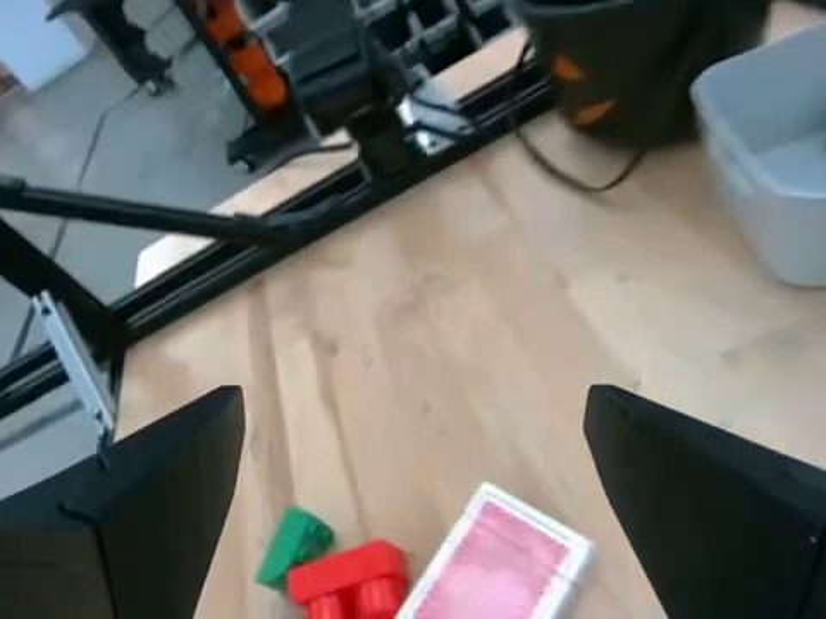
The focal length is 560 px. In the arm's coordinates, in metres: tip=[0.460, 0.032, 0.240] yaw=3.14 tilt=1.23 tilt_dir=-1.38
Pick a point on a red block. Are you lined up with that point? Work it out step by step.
Red block: at (348, 585)
Spot straight below the gripper: below the image
Offset right in the image ≈ -0.123 m
Offset up in the image ≈ 0.054 m
Image right, in the arm's axes = (cos(yaw), sin(yaw)) = (cos(3.14), sin(3.14)) = (-1.000, 0.002)
Image up, in the arm's axes = (-sin(yaw), cos(yaw)) = (-0.002, -1.000)
Move = offset right · image right + offset up · image up = -0.123 · (-1.000, 0.002) + 0.054 · (-0.002, -1.000) = (0.123, -0.054) m
Target = tip + move = (0.460, 0.032) + (0.123, -0.054) = (0.583, -0.022) m
Length of the move = √(0.123² + (-0.054)²) = 0.134 m
Lined up (within 0.02 m)? 0.134 ≥ 0.02, so no
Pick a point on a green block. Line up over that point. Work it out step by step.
Green block: at (302, 539)
Spot straight below the gripper: below the image
Offset right in the image ≈ -0.153 m
Offset up in the image ≈ 0.085 m
Image right, in the arm's axes = (cos(yaw), sin(yaw)) = (cos(3.14), sin(3.14)) = (-1.000, 0.002)
Image up, in the arm's axes = (-sin(yaw), cos(yaw)) = (-0.002, -1.000)
Move = offset right · image right + offset up · image up = -0.153 · (-1.000, 0.002) + 0.085 · (-0.002, -1.000) = (0.153, -0.085) m
Target = tip + move = (0.460, 0.032) + (0.153, -0.085) = (0.613, -0.053) m
Length of the move = √(0.153² + (-0.085)²) = 0.175 m
Lined up before moving (within 0.02 m)? 0.175 ≥ 0.02, so no
